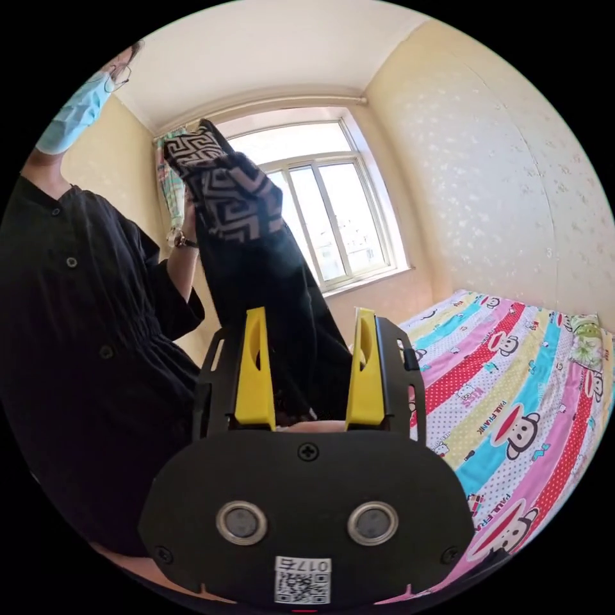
Does the point at (451, 362) appear deeper in the image than the point at (409, 235)? (yes/no)
=> no
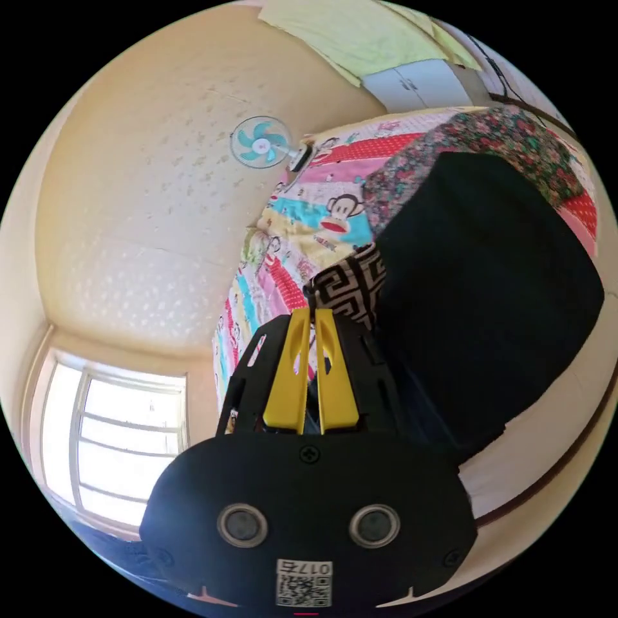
Does the point at (212, 271) appear deeper in the image than the point at (173, 203)? (yes/no)
=> yes
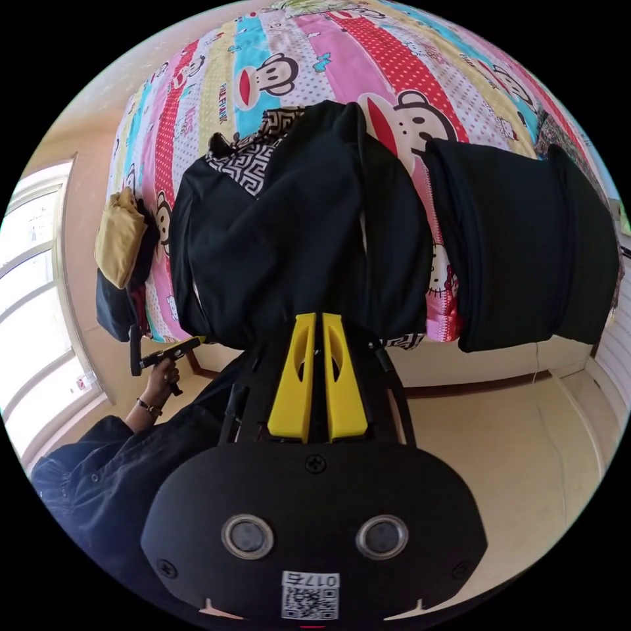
Does the point at (406, 354) appear deeper in the image than the point at (165, 239)? (yes/no)
=> yes
